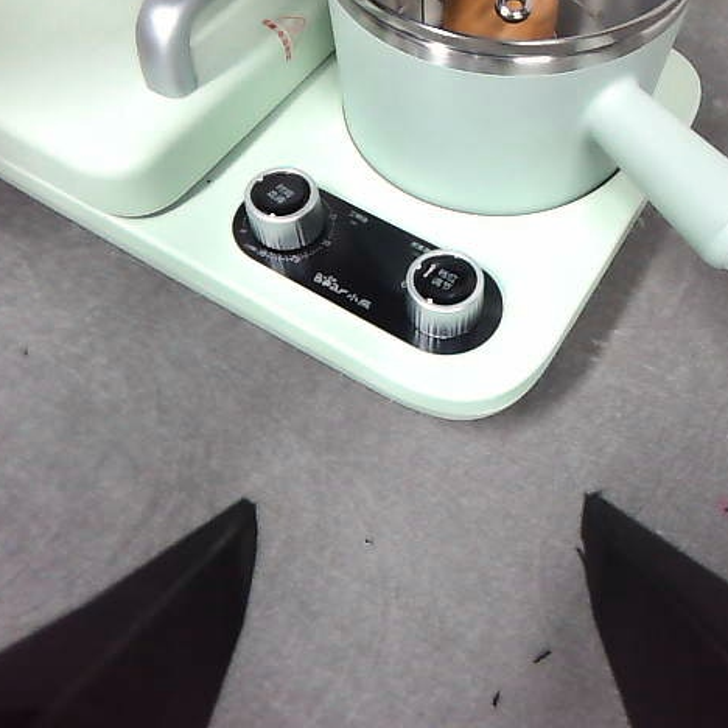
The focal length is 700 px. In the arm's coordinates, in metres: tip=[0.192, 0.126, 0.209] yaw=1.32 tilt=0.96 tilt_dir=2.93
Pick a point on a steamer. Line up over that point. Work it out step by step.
Steamer: pixel (481, 122)
Going straight down, the gripper lands at: (440, 691)
Gap right in the picture ≈ 0.022 m
Gap up in the picture ≈ 0.192 m
Picture right, in the arm's axes = (cos(yaw), sin(yaw)) = (cos(1.32), sin(1.32)) = (0.248, 0.969)
Picture up, in the arm's axes = (-sin(yaw), cos(yaw)) = (-0.969, 0.248)
Move = gap right · picture right + gap up · picture up = 0.022 · (0.248, 0.969) + 0.192 · (-0.969, 0.248) = (-0.181, 0.069) m
New position = tip + move = (0.192, 0.126) + (-0.181, 0.069) = (0.011, 0.195) m
Distance to move = √((-0.181)² + 0.069²) = 0.194 m
Already lined up (within 0.02 m)? 0.194 ≥ 0.02, so no
